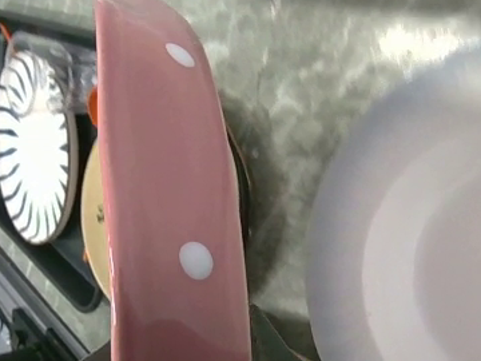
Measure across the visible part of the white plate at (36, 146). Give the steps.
Physical size: about 19.0 cm
Edge pixels: (31, 52), (40, 244)
Apparent size = sqrt((40 - 31)^2 + (244 - 52)^2) = 192 px
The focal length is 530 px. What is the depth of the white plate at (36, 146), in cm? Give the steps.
Depth = focal length * physical size / apparent size = 530 * 19.0 / 192 = 52.4 cm
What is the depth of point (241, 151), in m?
0.33
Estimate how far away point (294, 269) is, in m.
0.31
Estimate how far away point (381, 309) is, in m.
0.24
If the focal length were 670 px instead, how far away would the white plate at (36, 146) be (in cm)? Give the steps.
Depth = focal length * physical size / apparent size = 670 * 19.0 / 192 = 66.3 cm
